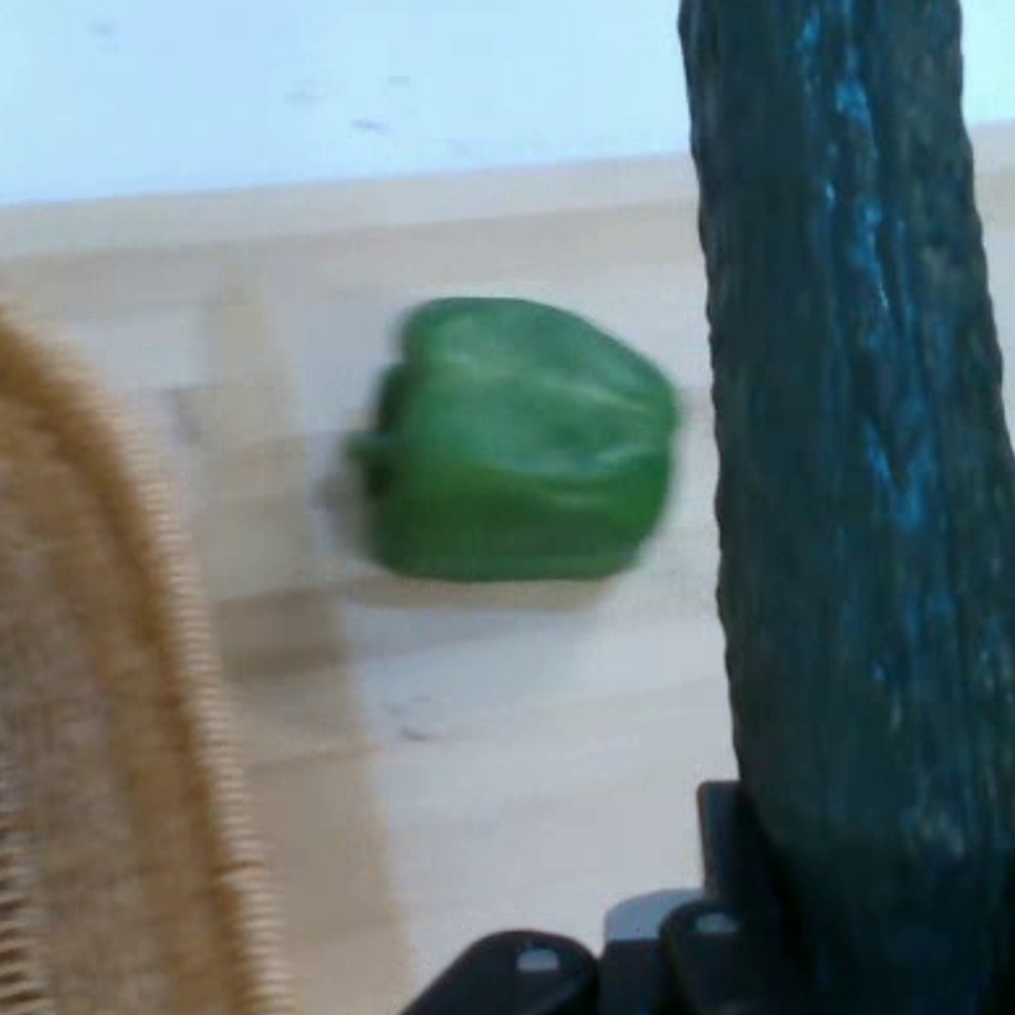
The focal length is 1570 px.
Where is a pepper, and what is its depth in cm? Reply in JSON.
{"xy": [512, 455], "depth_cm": 39.0}
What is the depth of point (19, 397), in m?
0.37
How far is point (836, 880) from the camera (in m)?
0.16
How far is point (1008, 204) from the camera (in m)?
0.56
